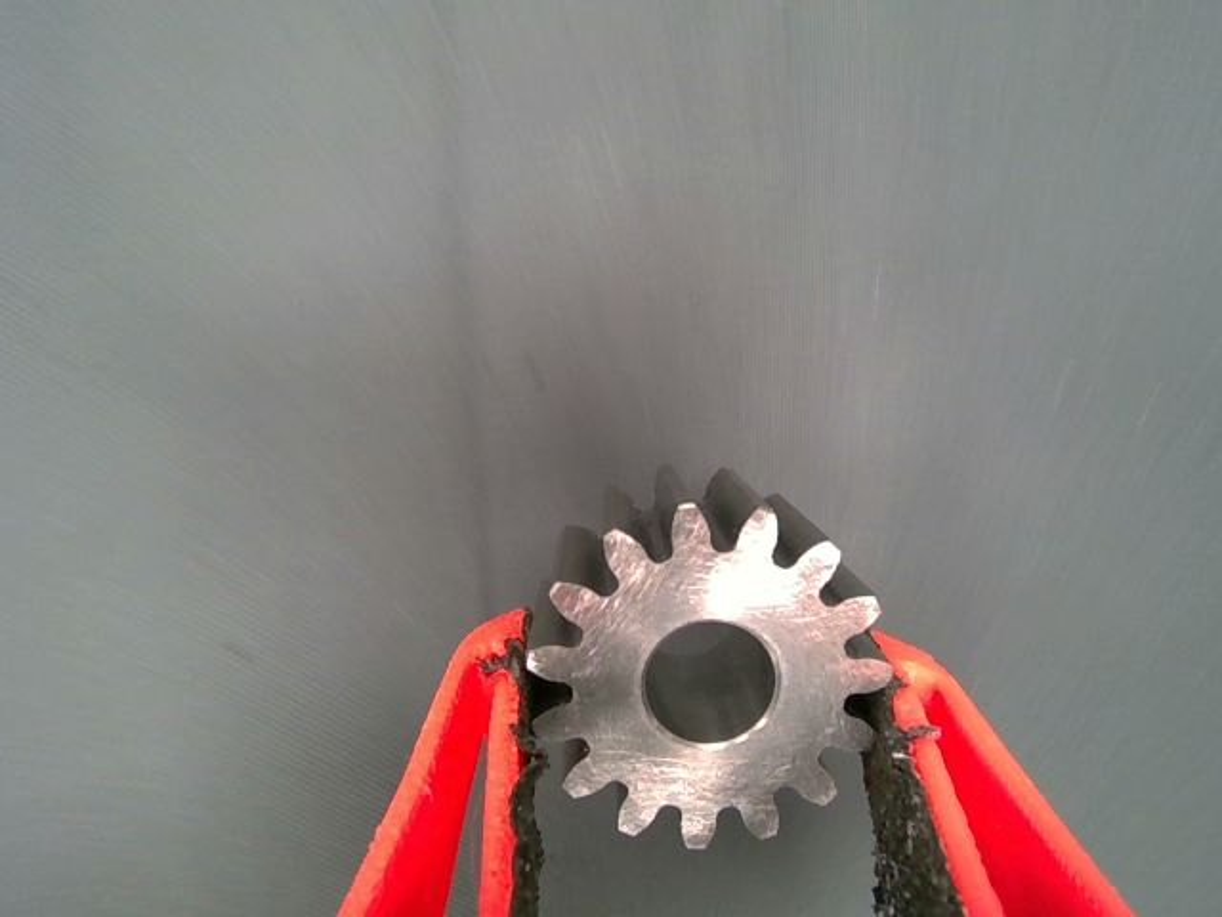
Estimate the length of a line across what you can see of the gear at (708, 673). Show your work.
Real size ≈ 3.5 cm
Edges: (682, 505), (729, 807)
Size in pixels = sqrt((729 - 682)^2 + (807 - 505)^2) = 306 px
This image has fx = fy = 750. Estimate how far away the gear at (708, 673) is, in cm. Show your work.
Distance = focal length * real size / size in pixels = 750 * 3.5 / 306 = 8.6 cm
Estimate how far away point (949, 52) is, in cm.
13.5
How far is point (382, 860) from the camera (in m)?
0.061
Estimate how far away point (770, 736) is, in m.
0.083
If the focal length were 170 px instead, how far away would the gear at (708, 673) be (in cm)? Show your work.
Distance = focal length * real size / size in pixels = 170 * 3.5 / 306 = 1.9 cm
